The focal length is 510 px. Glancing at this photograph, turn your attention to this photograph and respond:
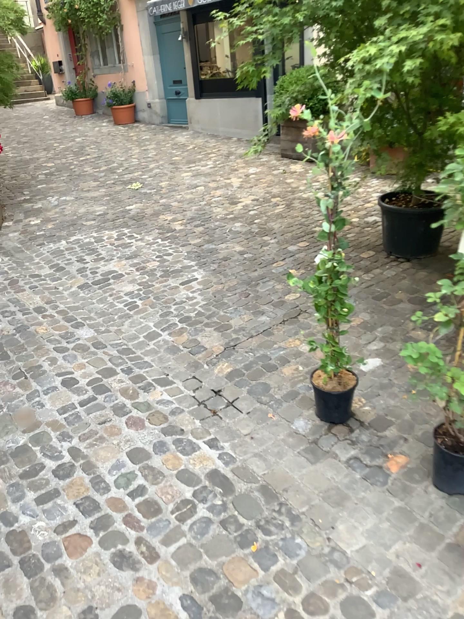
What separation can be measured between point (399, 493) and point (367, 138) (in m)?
2.13

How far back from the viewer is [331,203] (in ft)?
6.08

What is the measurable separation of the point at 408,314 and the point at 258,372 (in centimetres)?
106

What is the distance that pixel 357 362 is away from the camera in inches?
104

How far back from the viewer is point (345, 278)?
2.07m

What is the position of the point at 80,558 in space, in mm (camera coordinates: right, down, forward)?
(-506, 856, 1715)

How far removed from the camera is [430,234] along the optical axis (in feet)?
12.7

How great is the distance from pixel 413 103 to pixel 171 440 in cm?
249

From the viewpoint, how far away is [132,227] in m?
4.93

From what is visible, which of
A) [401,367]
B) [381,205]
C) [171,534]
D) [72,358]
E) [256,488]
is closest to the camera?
[171,534]

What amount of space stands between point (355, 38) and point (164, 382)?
2497mm

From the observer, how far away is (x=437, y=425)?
1.89m

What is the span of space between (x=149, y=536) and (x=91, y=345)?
1.45 m

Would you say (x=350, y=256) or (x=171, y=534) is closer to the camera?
(x=171, y=534)

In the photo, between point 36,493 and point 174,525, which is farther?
point 36,493

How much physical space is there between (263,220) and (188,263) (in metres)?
1.16

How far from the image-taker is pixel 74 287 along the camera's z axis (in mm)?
3773

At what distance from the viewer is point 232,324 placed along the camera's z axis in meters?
3.16

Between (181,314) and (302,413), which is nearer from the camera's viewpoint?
(302,413)

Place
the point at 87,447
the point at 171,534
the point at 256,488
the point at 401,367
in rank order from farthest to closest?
the point at 401,367 → the point at 87,447 → the point at 256,488 → the point at 171,534

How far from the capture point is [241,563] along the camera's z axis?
1.67 m

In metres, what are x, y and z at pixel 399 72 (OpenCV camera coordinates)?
(0.78, -1.08, 2.39)

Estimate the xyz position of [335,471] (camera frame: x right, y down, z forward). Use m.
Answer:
(0.42, 0.68, 2.05)
